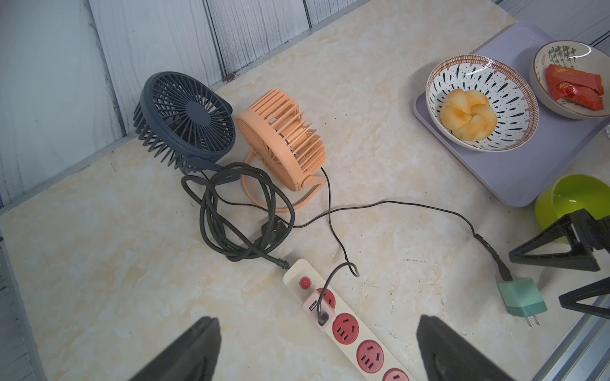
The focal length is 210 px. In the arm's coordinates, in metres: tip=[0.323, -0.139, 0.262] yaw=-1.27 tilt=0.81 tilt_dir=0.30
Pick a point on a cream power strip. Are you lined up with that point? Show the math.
Cream power strip: at (352, 336)
Spot straight below the gripper: (312, 295)
Gap right in the picture ≈ 0.055 m
Gap up in the picture ≈ -0.049 m
Picture right, in the arm's axes = (cos(yaw), sin(yaw)) = (cos(-1.27), sin(-1.27)) = (0.296, -0.955)
Picture up, in the arm's axes = (-sin(yaw), cos(yaw)) = (0.955, 0.296)
Move = gap right × picture right + gap up × picture up = 0.055 × (0.296, -0.955) + (-0.049) × (0.955, 0.296) = (-0.031, -0.067) m
Target = tip + move = (0.323, -0.139) + (-0.031, -0.067) = (0.292, -0.206) m
Distance to move = √((-0.031)² + (-0.067)²) = 0.074 m
Lined up (within 0.02 m)? 0.074 ≥ 0.02, so no
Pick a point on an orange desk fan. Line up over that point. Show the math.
Orange desk fan: at (289, 147)
Spot straight below the gripper: (312, 295)
Gap right in the picture ≈ -0.027 m
Gap up in the picture ≈ 0.162 m
Picture right, in the arm's axes = (cos(yaw), sin(yaw)) = (cos(-1.27), sin(-1.27)) = (0.296, -0.955)
Picture up, in the arm's axes = (-sin(yaw), cos(yaw)) = (0.955, 0.296)
Move = gap right × picture right + gap up × picture up = -0.027 × (0.296, -0.955) + 0.162 × (0.955, 0.296) = (0.147, 0.074) m
Target = tip + move = (0.323, -0.139) + (0.147, 0.074) = (0.470, -0.065) m
Distance to move = √(0.147² + 0.074²) = 0.165 m
Lined up before the move (within 0.02 m)? 0.165 ≥ 0.02, so no
